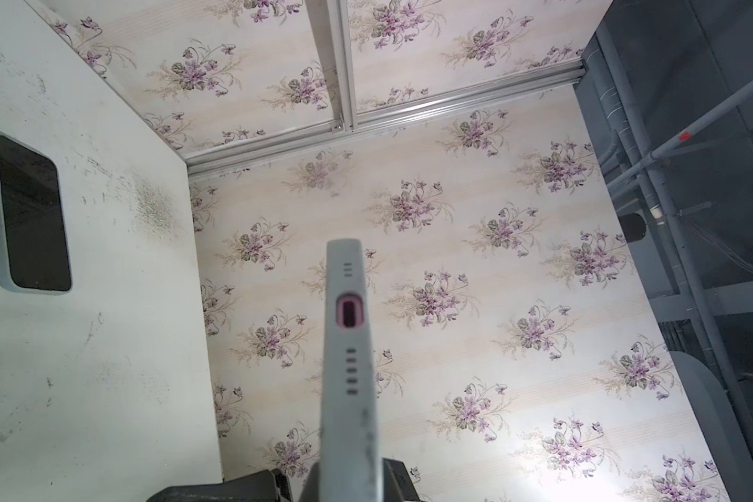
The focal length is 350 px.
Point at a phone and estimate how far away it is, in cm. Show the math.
Position in the image: (23, 179)
Opposite edges: (20, 142), (36, 292)
Size in the image = sqrt((36 - 20)^2 + (292 - 142)^2) = 151 px
True size ≈ 14.9 cm
Depth = focal length * true size / size in the image = 350 * 14.9 / 151 = 34.5 cm
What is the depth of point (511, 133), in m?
0.85
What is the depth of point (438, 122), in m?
0.86
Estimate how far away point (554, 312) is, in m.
0.78
